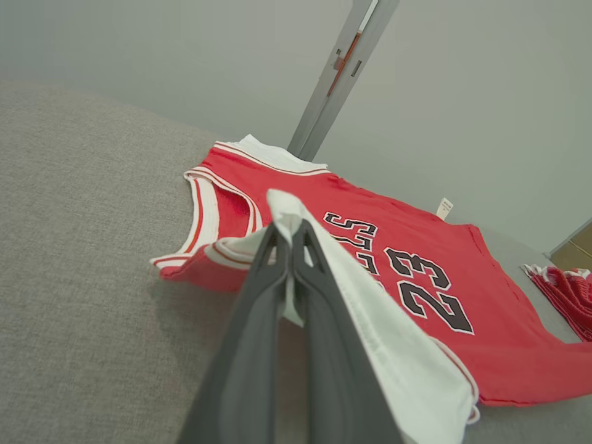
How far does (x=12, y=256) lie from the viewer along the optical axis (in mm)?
167

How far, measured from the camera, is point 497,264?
1.452 feet

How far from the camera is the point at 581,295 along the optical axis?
436mm

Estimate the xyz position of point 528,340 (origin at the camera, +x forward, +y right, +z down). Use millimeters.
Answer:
(322, 244, 124)

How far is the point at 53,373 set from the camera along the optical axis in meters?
0.14

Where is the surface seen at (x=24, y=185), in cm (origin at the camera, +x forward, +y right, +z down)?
(20.5, -20.0, -2.6)

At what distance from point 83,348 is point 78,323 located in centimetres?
1.5

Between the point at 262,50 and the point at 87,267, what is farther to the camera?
the point at 262,50

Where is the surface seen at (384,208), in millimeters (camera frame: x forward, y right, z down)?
(421, 122, -20)

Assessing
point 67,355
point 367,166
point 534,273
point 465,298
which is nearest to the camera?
point 67,355

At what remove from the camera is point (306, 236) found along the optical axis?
0.10 metres

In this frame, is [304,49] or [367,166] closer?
[304,49]

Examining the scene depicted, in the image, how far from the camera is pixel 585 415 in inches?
11.55

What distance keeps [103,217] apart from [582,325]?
580mm

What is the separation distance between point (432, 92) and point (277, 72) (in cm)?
35.8

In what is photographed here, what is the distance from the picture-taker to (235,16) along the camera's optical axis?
1.828ft

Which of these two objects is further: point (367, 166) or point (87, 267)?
point (367, 166)

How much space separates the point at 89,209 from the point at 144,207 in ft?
0.13

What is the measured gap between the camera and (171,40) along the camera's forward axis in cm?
57.0

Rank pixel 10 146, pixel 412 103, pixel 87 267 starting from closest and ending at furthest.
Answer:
pixel 87 267, pixel 10 146, pixel 412 103

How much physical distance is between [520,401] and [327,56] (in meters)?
0.63

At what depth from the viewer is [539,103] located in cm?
72.9

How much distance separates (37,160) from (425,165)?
81.4cm
